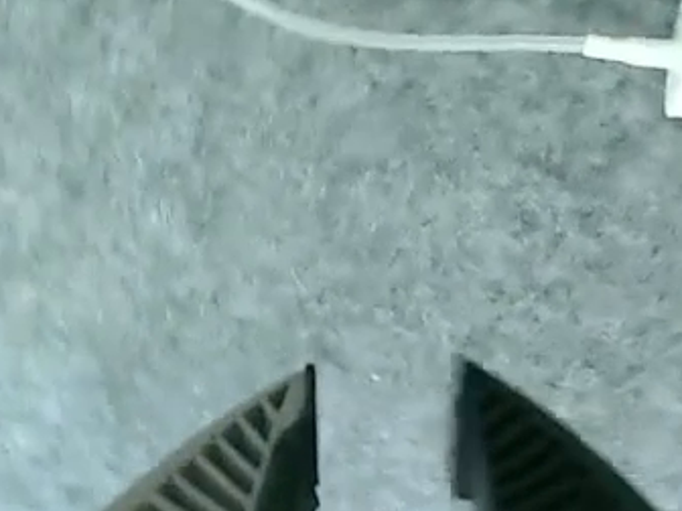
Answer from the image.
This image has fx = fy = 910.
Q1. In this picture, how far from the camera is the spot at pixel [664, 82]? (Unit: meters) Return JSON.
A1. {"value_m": 0.185}

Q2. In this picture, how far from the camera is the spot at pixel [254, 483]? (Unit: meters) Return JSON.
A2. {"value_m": 0.109}

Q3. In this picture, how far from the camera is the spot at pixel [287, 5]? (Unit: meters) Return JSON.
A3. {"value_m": 0.198}

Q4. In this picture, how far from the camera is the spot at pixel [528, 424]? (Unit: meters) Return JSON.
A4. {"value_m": 0.118}

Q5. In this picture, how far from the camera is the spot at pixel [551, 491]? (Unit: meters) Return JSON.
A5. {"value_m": 0.105}

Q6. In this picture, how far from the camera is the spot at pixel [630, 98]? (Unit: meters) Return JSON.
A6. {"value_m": 0.188}

